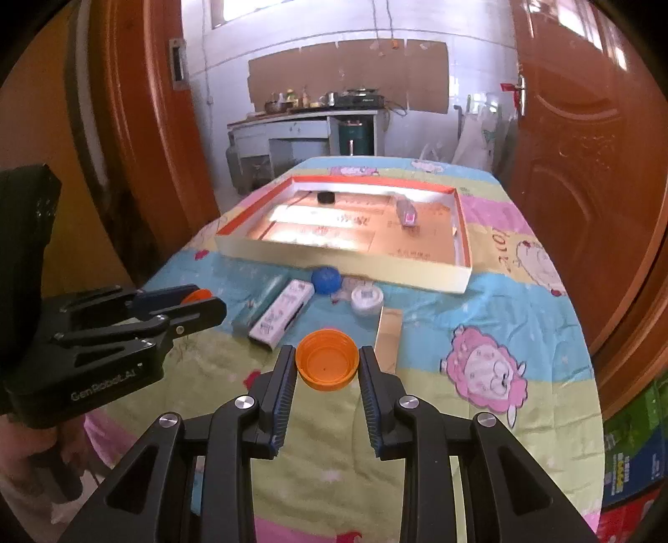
Is the blue cap at pixel x=325, y=277 too wide for the fingers, given they open to 6 centimeters? Return JSON.
Answer:
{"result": false}
The spot occupied by the orange cap at pixel x=328, y=357 is where the blue cap at pixel x=325, y=277 needs to end up; what move in the camera's left/right, up/down and forward/back directions gets it there? [centimeters] Count right and down and forward as positive. Return JSON.
Answer:
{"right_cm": 0.3, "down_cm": 4.1, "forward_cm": -13.4}
